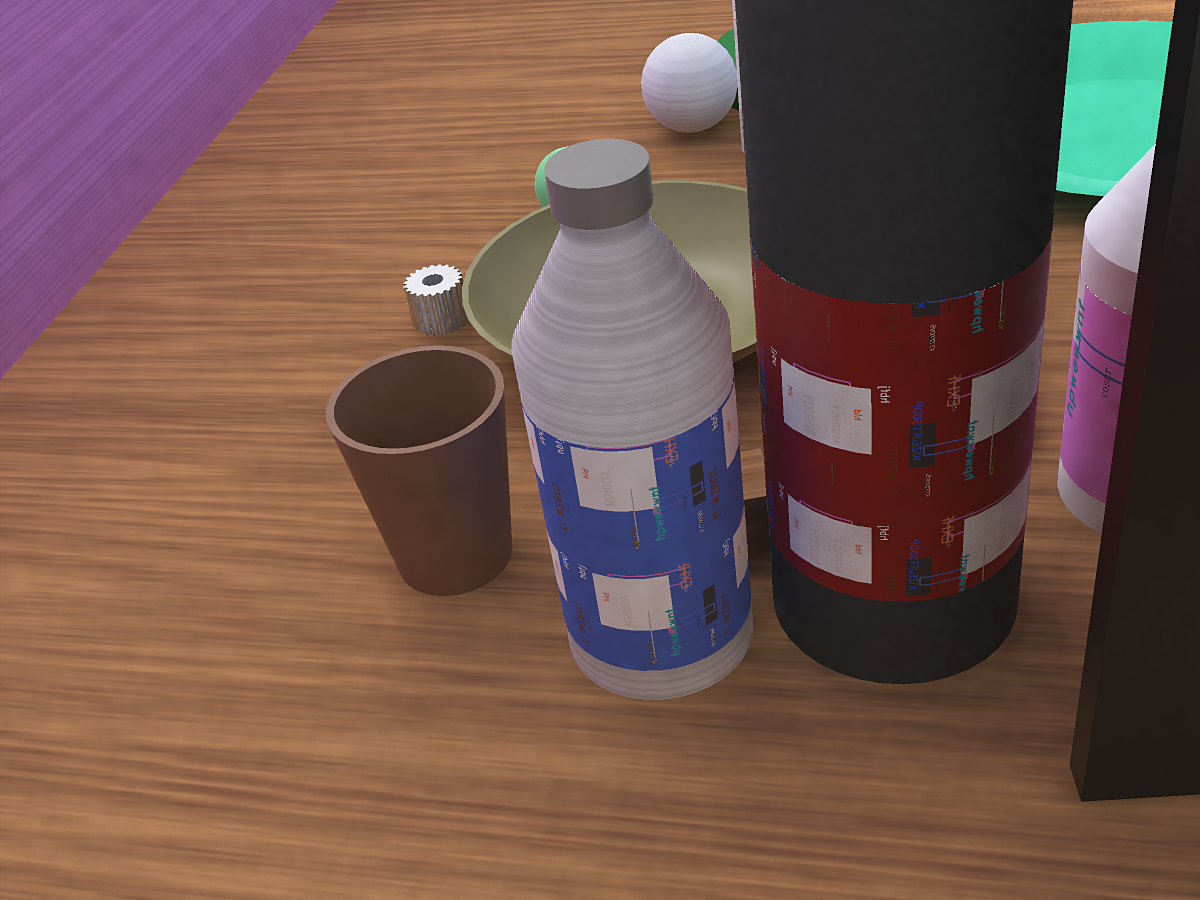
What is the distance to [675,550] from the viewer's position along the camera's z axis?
1.435 ft

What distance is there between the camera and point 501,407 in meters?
0.498

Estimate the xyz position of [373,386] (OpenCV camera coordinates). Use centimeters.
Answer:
(-8.7, -2.4, 52.5)

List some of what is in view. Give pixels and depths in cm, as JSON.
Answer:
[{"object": "bottle", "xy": [634, 436], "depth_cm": 40.7}, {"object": "cup", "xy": [436, 483], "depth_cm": 48.9}]

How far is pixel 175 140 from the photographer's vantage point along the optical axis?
974mm

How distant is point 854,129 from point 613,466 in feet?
0.409

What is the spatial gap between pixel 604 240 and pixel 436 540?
16.4 centimetres

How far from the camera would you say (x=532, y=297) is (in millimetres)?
415

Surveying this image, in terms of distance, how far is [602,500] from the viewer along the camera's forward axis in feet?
1.392

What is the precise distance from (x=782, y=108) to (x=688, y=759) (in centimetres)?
21.7

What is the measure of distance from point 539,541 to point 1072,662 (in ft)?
0.677

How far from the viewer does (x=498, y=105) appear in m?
0.887

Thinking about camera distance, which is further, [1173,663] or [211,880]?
[211,880]

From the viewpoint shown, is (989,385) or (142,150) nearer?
(989,385)

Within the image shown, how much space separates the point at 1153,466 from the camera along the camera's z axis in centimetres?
34.0

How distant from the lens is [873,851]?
421 millimetres

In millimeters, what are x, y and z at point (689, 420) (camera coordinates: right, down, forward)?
(27, -9, 410)

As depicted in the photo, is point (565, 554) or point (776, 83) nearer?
point (776, 83)
